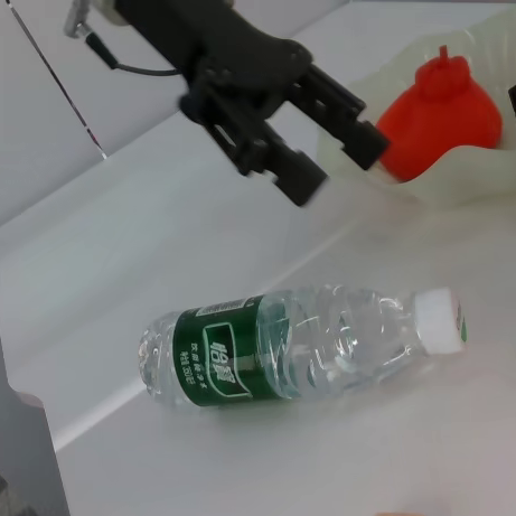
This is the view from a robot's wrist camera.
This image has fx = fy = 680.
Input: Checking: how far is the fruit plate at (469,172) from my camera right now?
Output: 416 millimeters
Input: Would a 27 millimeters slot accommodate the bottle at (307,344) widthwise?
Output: no
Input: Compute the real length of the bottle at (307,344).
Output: 186 millimeters
